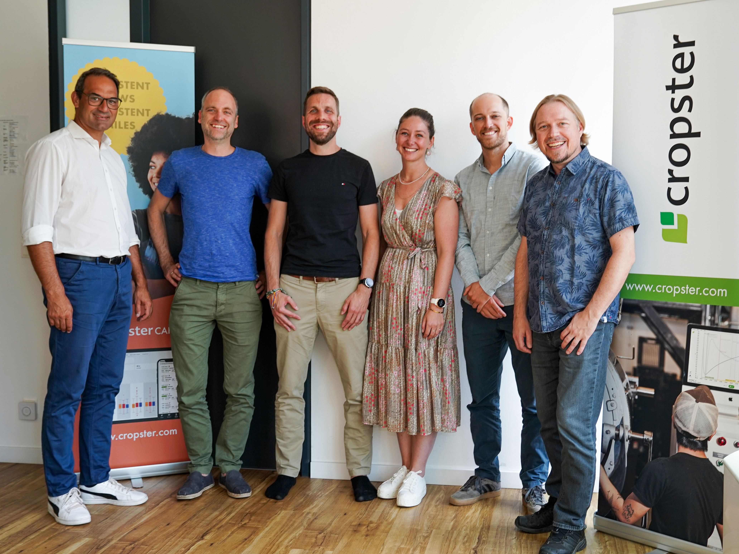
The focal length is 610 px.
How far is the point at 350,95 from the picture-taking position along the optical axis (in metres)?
3.14

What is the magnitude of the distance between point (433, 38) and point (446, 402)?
1.81 meters

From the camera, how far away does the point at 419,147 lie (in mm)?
2809

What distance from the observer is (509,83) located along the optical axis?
9.84 ft

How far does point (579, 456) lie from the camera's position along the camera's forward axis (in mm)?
2270

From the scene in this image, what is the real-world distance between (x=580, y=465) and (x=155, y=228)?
7.31 feet

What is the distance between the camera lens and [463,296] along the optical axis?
9.28 ft

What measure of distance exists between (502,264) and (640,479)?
1017mm

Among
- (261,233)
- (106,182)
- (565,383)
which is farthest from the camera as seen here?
(261,233)

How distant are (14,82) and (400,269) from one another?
2.37 metres

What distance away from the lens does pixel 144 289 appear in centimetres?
303

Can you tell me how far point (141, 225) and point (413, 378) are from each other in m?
1.59

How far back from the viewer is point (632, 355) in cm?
238

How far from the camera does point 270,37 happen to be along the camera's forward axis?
3264 millimetres

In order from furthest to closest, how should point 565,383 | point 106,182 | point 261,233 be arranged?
point 261,233 > point 106,182 > point 565,383

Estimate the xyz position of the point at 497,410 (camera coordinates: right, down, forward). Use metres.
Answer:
(0.61, 0.64, 2.88)

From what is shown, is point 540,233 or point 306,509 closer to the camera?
point 540,233

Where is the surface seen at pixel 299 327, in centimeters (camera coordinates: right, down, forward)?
(-34, 24, 293)

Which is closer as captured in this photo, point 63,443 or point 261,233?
point 63,443

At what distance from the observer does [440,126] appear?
3.06 meters

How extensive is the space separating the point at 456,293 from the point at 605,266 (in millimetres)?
961

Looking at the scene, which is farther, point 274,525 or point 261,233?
point 261,233

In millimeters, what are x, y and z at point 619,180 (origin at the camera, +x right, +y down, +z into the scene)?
(912, -351, 2198)
